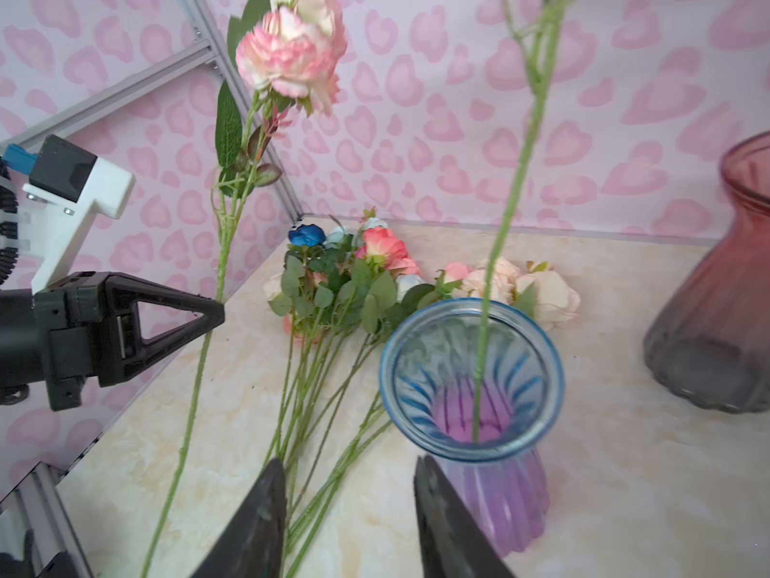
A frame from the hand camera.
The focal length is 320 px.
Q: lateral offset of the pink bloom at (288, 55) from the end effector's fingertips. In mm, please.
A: 36 to the left
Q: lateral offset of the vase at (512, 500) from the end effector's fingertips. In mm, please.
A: 121 to the right
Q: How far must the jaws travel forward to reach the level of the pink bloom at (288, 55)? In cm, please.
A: 19.2
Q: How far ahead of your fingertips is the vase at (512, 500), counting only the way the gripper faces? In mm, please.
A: 81
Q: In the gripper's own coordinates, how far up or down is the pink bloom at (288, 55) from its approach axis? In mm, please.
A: 121 up
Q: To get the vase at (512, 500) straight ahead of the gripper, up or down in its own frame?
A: down
